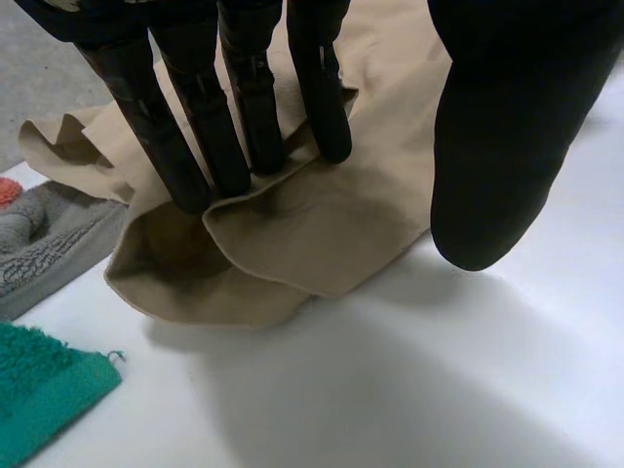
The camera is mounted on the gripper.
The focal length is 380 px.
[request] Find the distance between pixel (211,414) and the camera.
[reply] The estimated depth of pixel (211,414) from the camera is 4.8 inches.
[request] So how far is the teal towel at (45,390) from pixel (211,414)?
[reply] A straight line from the teal towel at (45,390) to pixel (211,414) would be 2.5 inches long.
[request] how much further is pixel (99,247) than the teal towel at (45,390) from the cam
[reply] The distance from the camera to pixel (99,247) exceeds that to the teal towel at (45,390) by 3.0 inches.
